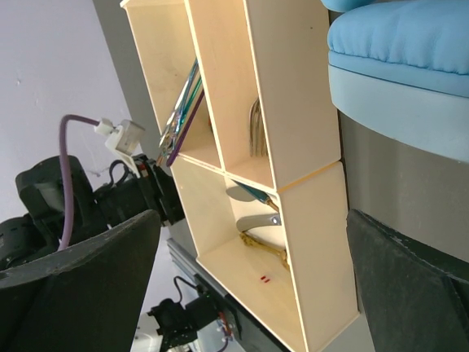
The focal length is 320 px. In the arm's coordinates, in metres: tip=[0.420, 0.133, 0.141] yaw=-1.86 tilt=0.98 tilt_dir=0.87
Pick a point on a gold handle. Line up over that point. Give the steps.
Gold handle: pixel (248, 240)
Spot straight below the gripper: (402, 148)
Offset right in the image ≈ -0.175 m
Offset up in the image ≈ -0.211 m
Image right, in the arm's axes = (cos(yaw), sin(yaw)) = (cos(-1.86), sin(-1.86)) = (-0.285, -0.958)
Image up, in the arm's axes = (-sin(yaw), cos(yaw)) = (0.958, -0.285)
Move = offset right × image right + offset up × image up = -0.175 × (-0.285, -0.958) + (-0.211) × (0.958, -0.285) = (-0.152, 0.228) m
New position = tip + move = (0.420, 0.133) + (-0.152, 0.228) = (0.268, 0.361) m
Distance to move = √((-0.152)² + 0.228²) = 0.274 m
Lined up before the move (within 0.02 m)? 0.274 ≥ 0.02, so no
